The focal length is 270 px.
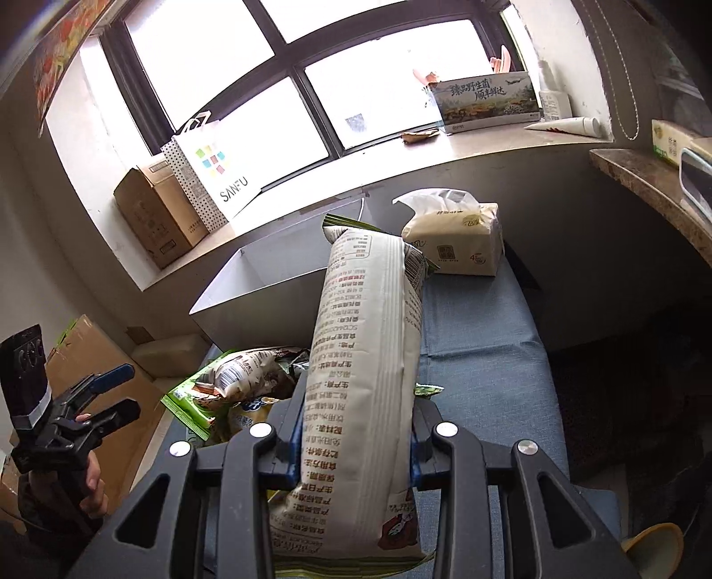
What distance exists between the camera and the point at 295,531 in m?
0.06

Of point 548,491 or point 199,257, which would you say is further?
point 199,257

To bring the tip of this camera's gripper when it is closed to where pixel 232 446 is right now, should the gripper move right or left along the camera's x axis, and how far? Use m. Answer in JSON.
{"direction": "left", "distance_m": 0.035}

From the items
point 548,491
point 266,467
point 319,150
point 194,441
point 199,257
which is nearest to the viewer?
point 548,491

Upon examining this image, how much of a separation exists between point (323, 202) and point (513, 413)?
1.577ft

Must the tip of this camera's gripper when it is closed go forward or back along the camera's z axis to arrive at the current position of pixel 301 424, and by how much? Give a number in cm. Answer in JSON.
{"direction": "back", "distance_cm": 4.8}

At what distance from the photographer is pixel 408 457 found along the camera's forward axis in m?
0.07

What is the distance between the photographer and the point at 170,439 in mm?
365

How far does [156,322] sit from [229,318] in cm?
86.2

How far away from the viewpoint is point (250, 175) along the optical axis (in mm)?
1040

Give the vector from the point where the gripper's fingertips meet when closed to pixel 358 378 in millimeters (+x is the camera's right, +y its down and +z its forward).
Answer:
(1, -15, -49)

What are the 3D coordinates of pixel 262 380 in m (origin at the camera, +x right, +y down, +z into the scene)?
(-0.099, 0.081, 0.289)

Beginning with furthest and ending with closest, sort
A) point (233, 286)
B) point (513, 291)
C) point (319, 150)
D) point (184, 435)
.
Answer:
point (319, 150) > point (233, 286) > point (184, 435) > point (513, 291)

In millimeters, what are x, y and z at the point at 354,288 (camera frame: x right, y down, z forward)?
(1, -7, 97)

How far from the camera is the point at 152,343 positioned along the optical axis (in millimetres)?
1057

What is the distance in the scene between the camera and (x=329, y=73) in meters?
0.73

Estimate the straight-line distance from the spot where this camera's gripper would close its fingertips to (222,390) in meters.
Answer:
0.18

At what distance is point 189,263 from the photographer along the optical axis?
690 millimetres

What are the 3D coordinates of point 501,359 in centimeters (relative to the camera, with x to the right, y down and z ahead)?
(16.1, 5.4, 25.8)

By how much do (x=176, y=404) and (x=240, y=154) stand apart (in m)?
1.11

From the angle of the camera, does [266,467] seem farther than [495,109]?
No

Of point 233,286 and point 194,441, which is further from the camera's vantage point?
point 233,286

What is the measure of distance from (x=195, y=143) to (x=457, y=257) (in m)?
0.97

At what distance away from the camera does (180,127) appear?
0.91m

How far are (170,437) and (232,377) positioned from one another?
10.98 inches

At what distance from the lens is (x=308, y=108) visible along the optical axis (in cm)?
82.0

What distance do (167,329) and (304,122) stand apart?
101.5 cm
